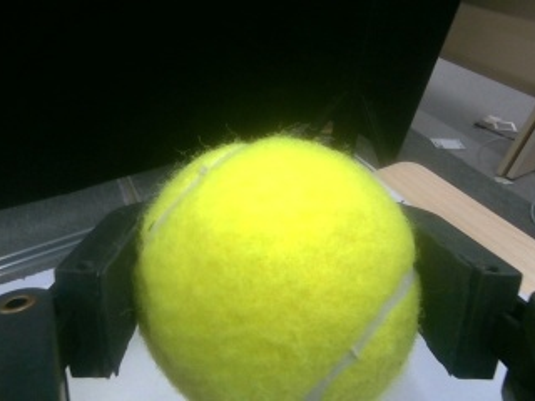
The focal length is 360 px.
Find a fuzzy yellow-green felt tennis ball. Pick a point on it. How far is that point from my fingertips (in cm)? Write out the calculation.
Where the fingertips would meet: pixel (265, 221), depth ~ 11.2 cm
Fuzzy yellow-green felt tennis ball: pixel (276, 276), depth ~ 6.7 cm
Ahead = object depth - fingertip depth = 6.7 - 11.2 = -4.5 cm
Right of the fingertips ~ -0.1 cm
Down from the fingertips ~ 0.8 cm
Straight-line distance = sqrt(ahead**2 + right**2 + down**2) = sqrt((-4.5)**2 + (-0.1)**2 + 0.8**2) = 4.6 cm
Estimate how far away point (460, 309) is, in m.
0.07
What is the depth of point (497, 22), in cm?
136.4
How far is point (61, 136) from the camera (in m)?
1.07
